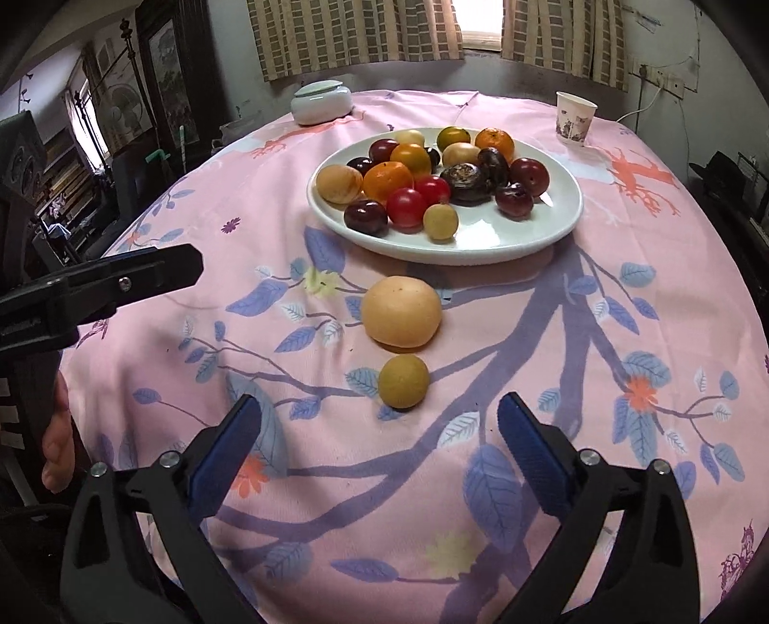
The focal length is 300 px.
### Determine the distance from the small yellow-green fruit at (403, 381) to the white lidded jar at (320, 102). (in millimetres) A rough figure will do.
601 millimetres

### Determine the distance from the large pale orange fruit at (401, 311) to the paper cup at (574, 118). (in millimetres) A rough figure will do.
453 millimetres

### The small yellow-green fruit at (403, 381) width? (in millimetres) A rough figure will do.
26 millimetres

